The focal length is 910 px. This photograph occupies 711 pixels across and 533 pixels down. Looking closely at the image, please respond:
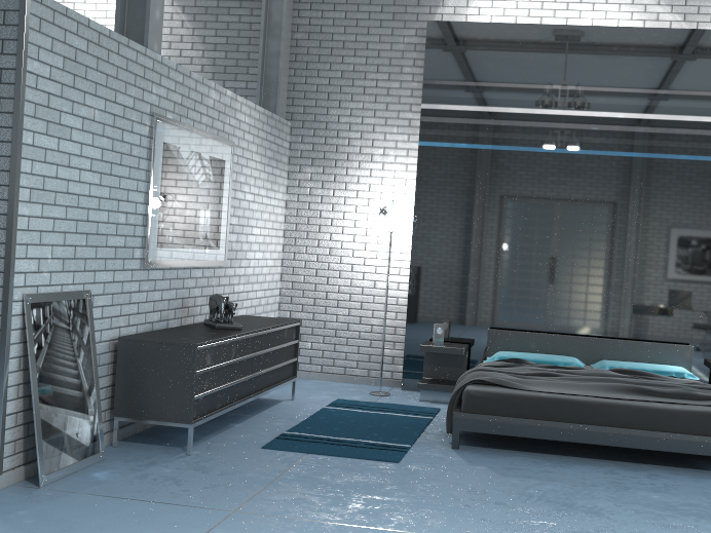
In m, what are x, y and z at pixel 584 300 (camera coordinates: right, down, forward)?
(2.10, 0.31, 8.25)

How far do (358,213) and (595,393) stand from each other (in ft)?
11.2

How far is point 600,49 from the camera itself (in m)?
8.20

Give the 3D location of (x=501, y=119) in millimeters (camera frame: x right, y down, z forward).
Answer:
(1361, -1364, 8399)

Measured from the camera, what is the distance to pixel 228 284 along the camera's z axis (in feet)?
25.0

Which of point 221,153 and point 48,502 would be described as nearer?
point 48,502

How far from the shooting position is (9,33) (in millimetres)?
4631

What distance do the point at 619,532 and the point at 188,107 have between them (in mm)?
4101

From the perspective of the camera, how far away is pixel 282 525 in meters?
4.33

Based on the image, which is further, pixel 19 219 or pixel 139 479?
pixel 139 479

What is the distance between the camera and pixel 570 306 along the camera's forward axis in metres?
8.27

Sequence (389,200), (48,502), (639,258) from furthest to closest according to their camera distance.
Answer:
(389,200)
(639,258)
(48,502)

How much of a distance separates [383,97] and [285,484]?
474 centimetres

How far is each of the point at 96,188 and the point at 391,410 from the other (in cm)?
319

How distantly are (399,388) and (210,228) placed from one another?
267 centimetres

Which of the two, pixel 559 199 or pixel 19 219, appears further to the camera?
pixel 559 199

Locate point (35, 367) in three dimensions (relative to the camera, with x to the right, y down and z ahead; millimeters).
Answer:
(-1636, 517, 4792)

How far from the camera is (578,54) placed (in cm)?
824

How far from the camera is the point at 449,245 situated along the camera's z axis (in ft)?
27.9

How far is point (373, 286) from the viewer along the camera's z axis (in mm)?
8832

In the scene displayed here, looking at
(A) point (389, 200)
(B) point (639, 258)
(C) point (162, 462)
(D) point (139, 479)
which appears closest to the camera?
(D) point (139, 479)

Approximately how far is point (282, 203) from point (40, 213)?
4.16 meters

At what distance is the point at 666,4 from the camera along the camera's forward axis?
8215 millimetres
